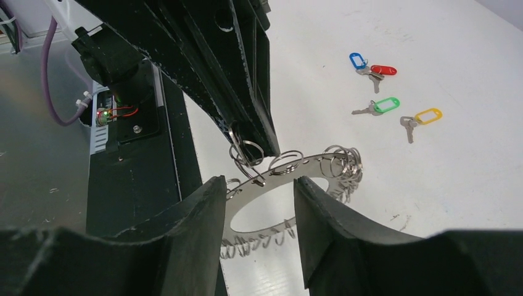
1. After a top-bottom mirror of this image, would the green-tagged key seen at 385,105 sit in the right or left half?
Right
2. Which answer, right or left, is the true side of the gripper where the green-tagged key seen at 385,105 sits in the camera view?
Right
